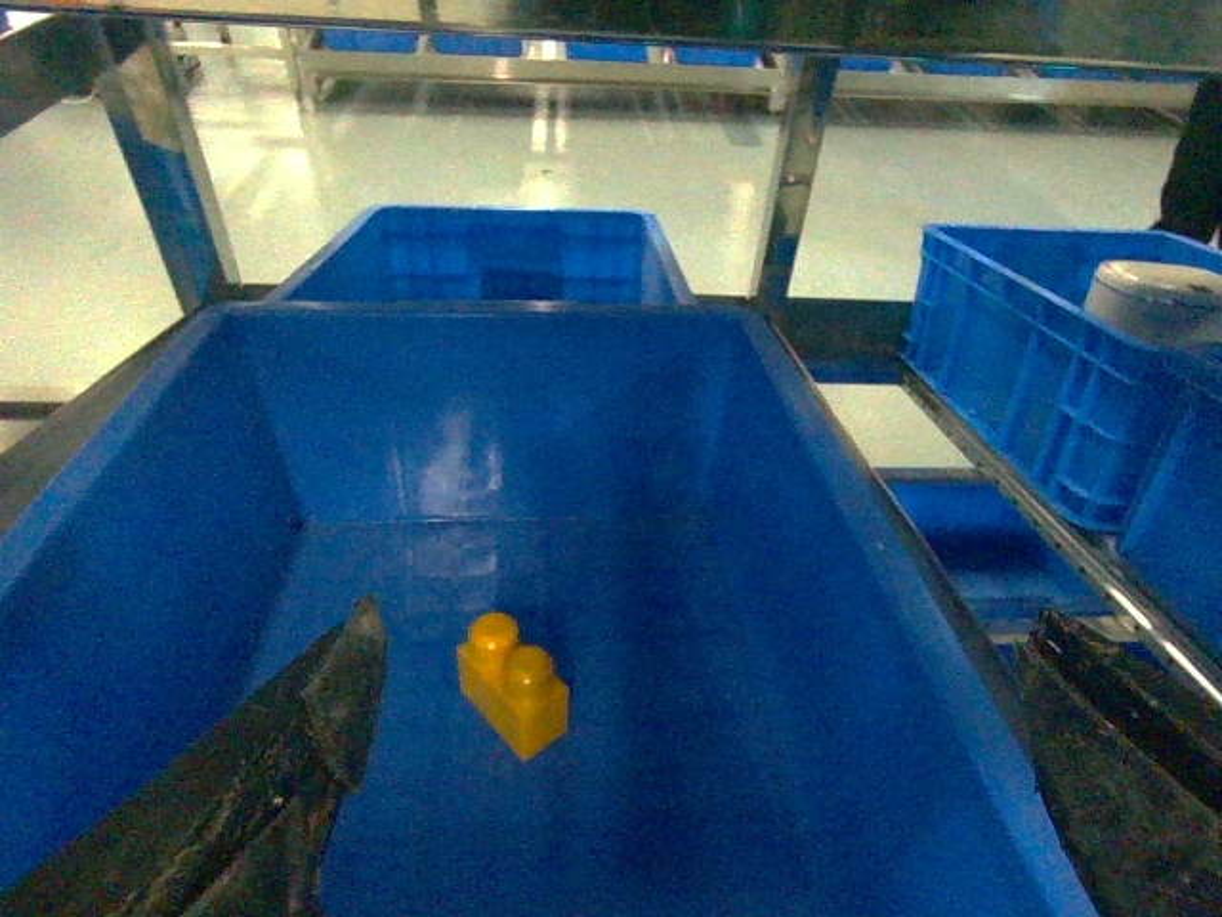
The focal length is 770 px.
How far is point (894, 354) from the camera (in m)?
1.016
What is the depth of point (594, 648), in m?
0.489
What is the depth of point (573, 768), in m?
0.420
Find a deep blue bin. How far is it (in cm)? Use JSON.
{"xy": [401, 253], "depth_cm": 91.2}
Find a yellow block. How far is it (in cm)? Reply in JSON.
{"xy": [510, 682], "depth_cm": 40.0}
